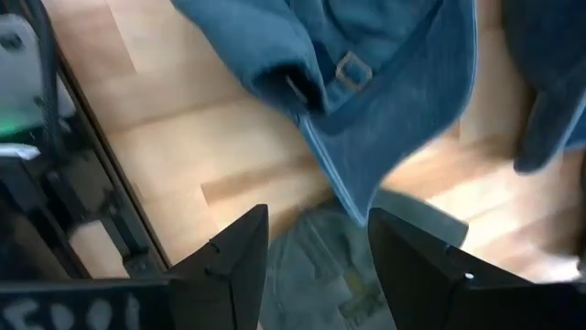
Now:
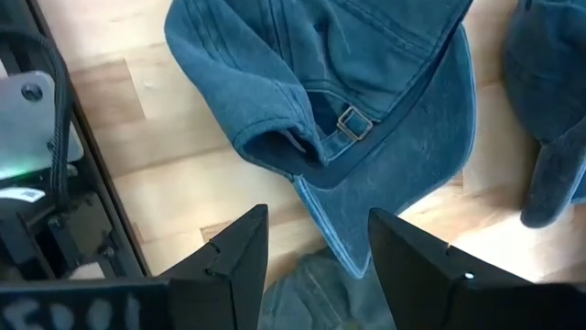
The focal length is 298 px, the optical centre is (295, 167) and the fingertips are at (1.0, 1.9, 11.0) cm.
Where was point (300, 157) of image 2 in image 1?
[303, 104]
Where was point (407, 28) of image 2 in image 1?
out of view
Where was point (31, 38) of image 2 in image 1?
out of view
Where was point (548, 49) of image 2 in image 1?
out of view
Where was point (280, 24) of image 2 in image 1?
out of view
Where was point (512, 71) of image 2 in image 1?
[514, 12]
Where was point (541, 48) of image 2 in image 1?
out of view
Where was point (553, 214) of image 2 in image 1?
[544, 161]
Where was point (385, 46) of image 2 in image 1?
out of view
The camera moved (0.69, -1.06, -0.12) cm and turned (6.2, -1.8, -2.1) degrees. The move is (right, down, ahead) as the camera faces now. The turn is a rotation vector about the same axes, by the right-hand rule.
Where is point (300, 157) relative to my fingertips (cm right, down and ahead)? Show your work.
Match in image 1: (303, 104)
Lens distortion: small
With the camera's turn undone = (303, 104) rotated by (-6.2, 1.8, 2.1) degrees = (314, 137)
Shift in y = 137 - 157 = -20 px
Pixels from centre = 137 - 167 = -30 px
Depth = (focal length * move down - pixels from centre * move ahead) / shift = (298 * (-1.06) - (-30) * (-0.12)) / (-20) = (-315.88 - 3.6) / (-20) = -319.48 / (-20) = 16.0 cm
Right of the camera = (x - centre x) * depth / focal length = (300 - 295) * 16.0 / 298 = 0.3 cm
Down from the camera = (y - centre y) * depth / focal length = (157 - 167) * 16.0 / 298 = -0.5 cm
From the fingertips = (right, down, depth) - fingertips = (0.3, -0.5, 16.0) - (1.0, 1.9, 11.0) = (-0.7, -2.4, 5.0) cm
Between the fingers? no
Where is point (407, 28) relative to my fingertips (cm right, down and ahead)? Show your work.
Match in image 1: out of view, so can't triangulate
Depth by eye ~ 18.8 cm
Right of the camera = (x - centre x) * depth / focal length = (407 - 295) * 18.8 / 298 = 7.1 cm
Down from the camera = (y - centre y) * depth / focal length = (28 - 167) * 18.8 / 298 = -8.8 cm
From the fingertips = (right, down, depth) - fingertips = (7.1, -8.8, 18.8) - (1.0, 1.9, 11.0) = (6.1, -10.7, 7.8) cm
Between the fingers? no
